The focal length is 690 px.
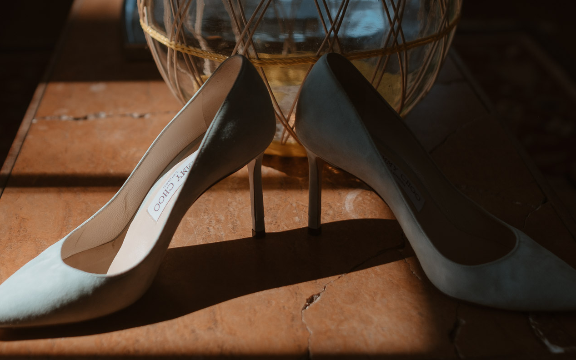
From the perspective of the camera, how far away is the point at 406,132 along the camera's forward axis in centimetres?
66

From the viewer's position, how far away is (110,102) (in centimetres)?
94

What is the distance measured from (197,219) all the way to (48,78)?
451 millimetres

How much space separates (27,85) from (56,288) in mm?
1117

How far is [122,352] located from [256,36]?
342 millimetres

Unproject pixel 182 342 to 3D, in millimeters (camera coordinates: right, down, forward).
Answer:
(-81, 126, 537)

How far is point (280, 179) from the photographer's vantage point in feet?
2.48

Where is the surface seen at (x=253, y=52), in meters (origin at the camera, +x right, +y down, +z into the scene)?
(-0.03, -0.12, 0.66)

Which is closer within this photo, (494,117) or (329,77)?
(329,77)

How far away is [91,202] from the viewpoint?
722 millimetres

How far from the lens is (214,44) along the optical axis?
2.24 feet

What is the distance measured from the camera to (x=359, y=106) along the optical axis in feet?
2.20

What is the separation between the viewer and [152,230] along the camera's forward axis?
24.0 inches

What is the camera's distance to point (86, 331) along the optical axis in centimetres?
54

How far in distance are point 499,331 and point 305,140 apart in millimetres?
235

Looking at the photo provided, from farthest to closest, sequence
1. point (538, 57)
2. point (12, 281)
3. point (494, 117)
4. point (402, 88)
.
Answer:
point (538, 57), point (494, 117), point (402, 88), point (12, 281)

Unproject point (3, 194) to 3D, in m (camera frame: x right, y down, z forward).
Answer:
(-0.30, 0.01, 0.73)

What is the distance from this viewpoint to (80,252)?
0.60 metres

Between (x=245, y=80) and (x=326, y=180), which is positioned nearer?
(x=245, y=80)

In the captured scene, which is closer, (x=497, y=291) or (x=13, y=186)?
(x=497, y=291)

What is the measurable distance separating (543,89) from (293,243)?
3.41ft

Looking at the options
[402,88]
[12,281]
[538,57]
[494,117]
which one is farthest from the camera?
[538,57]

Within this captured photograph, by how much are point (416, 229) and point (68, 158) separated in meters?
0.44
